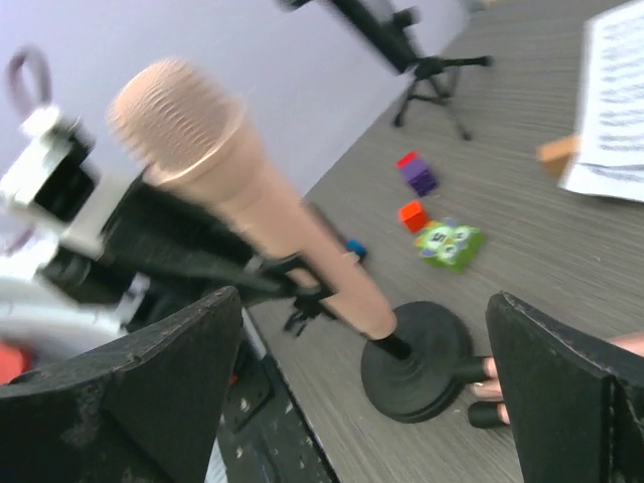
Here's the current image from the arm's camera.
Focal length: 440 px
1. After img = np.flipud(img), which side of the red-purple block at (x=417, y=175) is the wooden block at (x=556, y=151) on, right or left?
right
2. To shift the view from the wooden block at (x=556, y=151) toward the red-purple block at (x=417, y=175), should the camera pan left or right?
left
